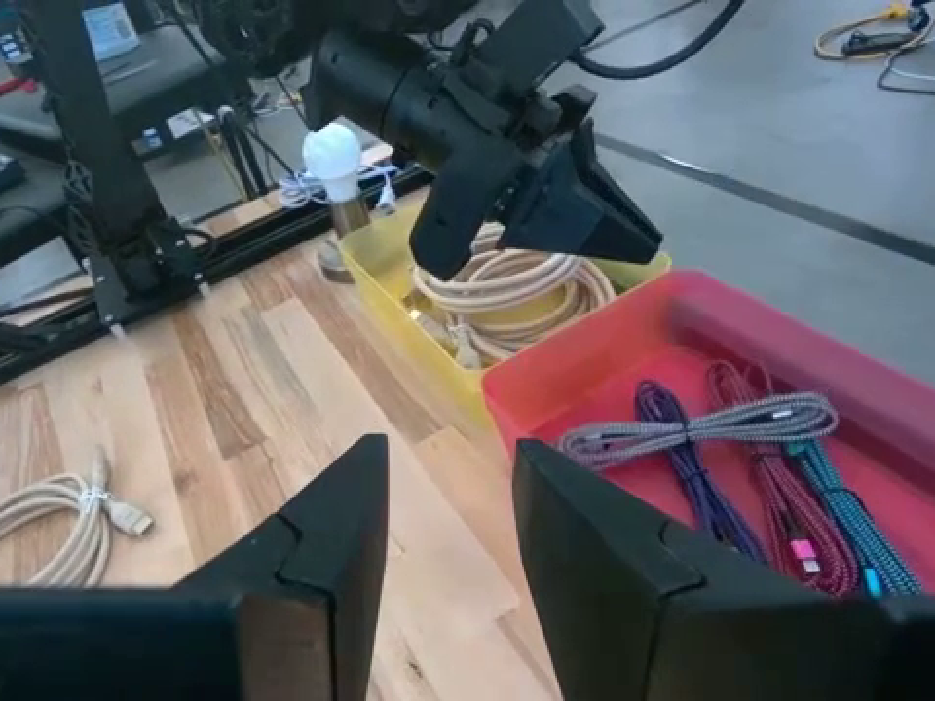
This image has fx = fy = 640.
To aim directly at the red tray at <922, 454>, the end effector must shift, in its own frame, down.
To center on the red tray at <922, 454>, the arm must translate right.
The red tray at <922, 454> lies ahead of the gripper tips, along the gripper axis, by 21.3cm.
